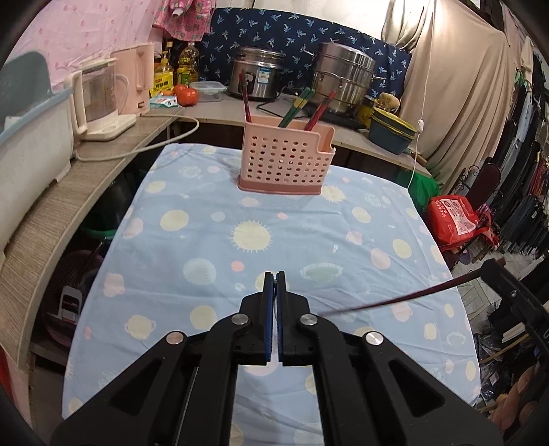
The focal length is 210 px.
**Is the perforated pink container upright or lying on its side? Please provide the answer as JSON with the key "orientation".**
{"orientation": "upright"}

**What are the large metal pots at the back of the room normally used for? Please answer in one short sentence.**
They are normally used for cooking food, such as by boiling or steaming.

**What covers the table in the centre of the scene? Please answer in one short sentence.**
A light blue tablecloth with a pattern of dots covers the table.

**How far does the camera sit from the rice cooker at x=257, y=79 in inches?**
30.5

